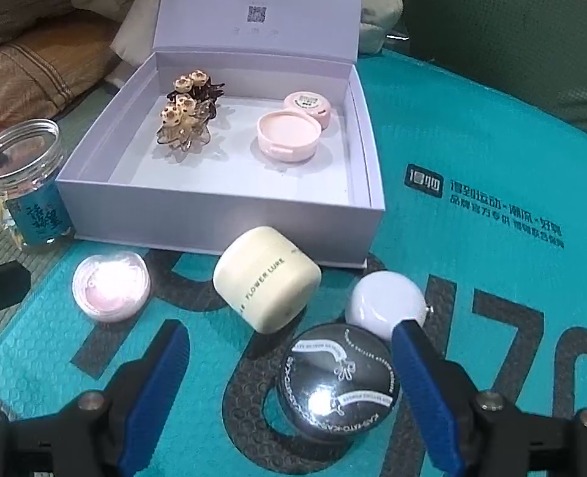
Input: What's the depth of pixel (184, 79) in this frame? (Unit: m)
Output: 0.350 m
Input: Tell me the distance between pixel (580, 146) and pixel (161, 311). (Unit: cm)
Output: 59.9 cm
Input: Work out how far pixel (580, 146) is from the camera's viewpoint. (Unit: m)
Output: 0.447 m
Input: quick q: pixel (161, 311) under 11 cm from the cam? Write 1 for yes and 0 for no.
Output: 0
